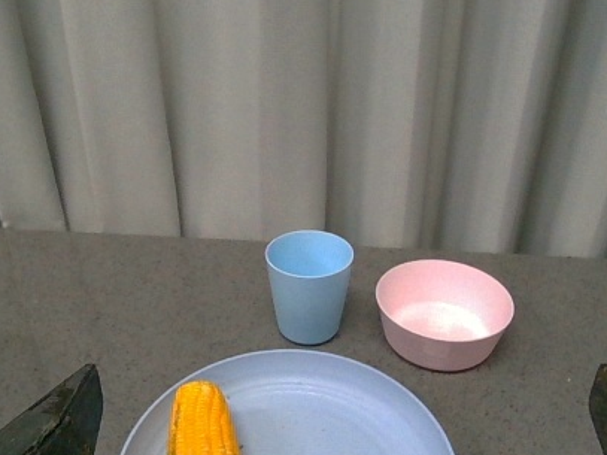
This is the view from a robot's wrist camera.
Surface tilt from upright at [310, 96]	0°
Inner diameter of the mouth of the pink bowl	11.3 centimeters
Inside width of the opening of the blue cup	7.4 centimeters
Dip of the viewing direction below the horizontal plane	29°
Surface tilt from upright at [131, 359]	90°
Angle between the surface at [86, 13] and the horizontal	87°
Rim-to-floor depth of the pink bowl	4.2 centimeters
